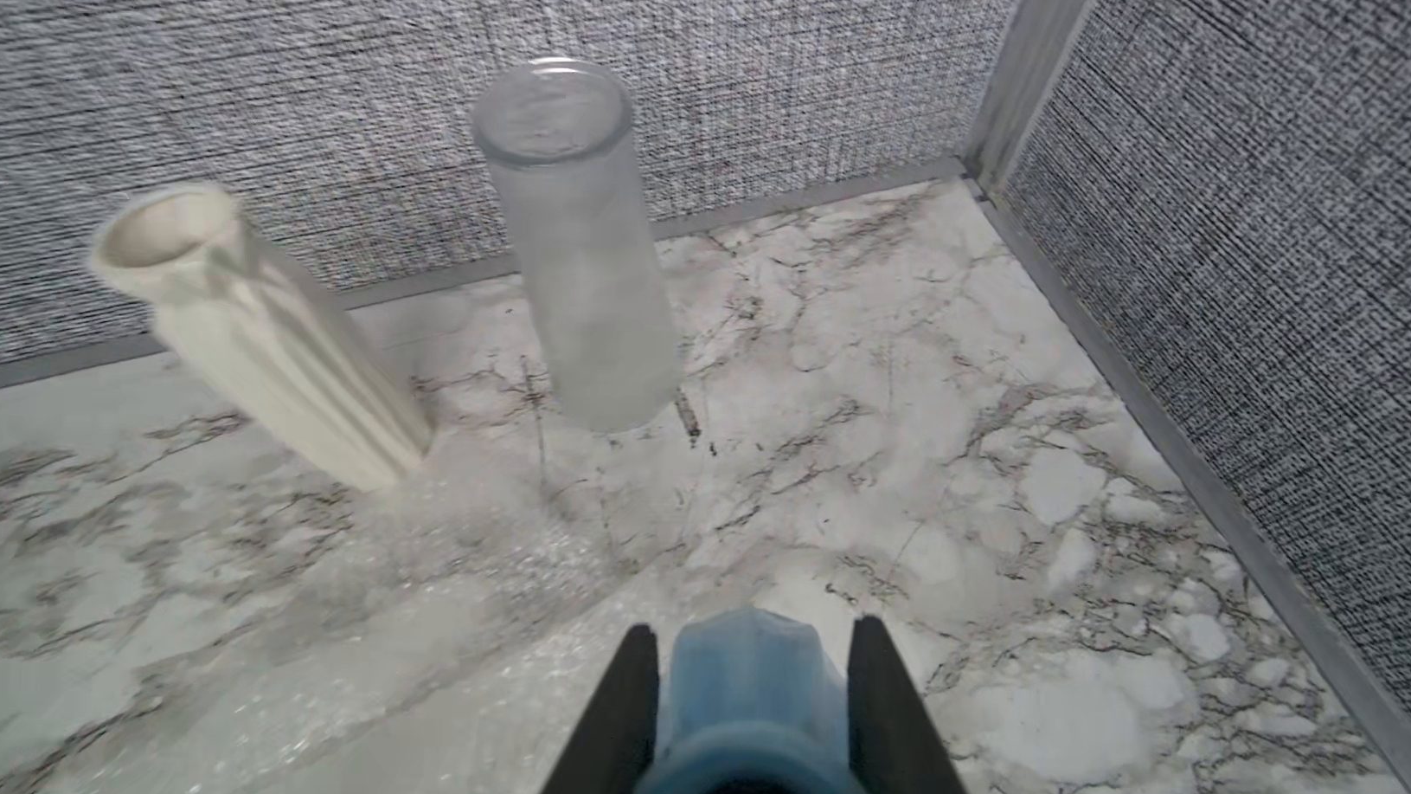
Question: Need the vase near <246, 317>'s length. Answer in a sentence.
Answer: Judging from the image, the vase near <246, 317> is about 7.5 inches long.

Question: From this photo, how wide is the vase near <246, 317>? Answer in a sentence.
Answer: From the image, the width of the vase near <246, 317> is estimated at 2.5 inches.

